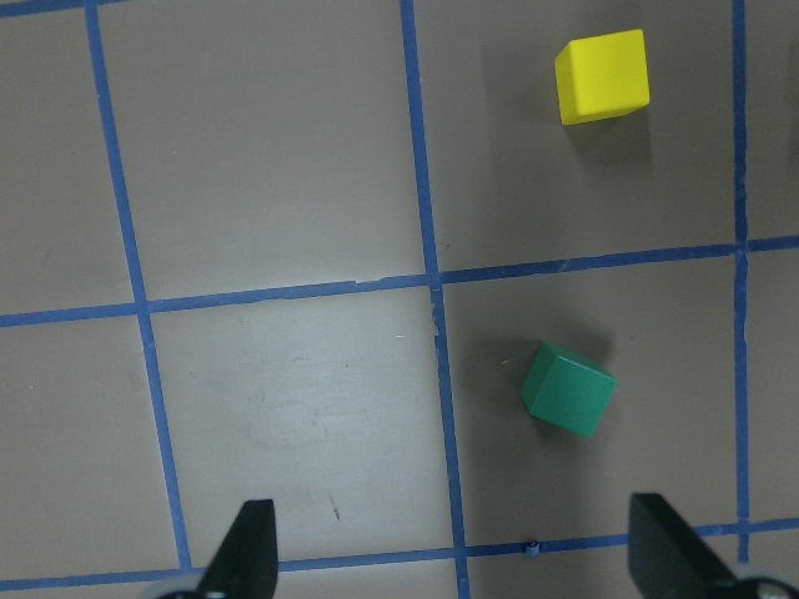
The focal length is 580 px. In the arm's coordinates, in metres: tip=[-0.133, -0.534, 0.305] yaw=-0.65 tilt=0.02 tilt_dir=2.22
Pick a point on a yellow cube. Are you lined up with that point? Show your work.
Yellow cube: pixel (601, 71)
Spot straight below the gripper: (429, 331)
Offset right in the image ≈ 0.116 m
Offset up in the image ≈ 0.184 m
Image right, in the arm's axes = (cos(yaw), sin(yaw)) = (cos(-0.65), sin(-0.65)) = (0.796, -0.605)
Image up, in the arm's axes = (-sin(yaw), cos(yaw)) = (0.605, 0.796)
Move = offset right · image right + offset up · image up = 0.116 · (0.796, -0.605) + 0.184 · (0.605, 0.796) = (0.204, 0.076) m
Goal = tip + move = (-0.133, -0.534) + (0.204, 0.076) = (0.071, -0.458) m
Length of the move = √(0.204² + 0.076²) = 0.218 m
Lined up (within 0.02 m)? 0.218 ≥ 0.02, so no
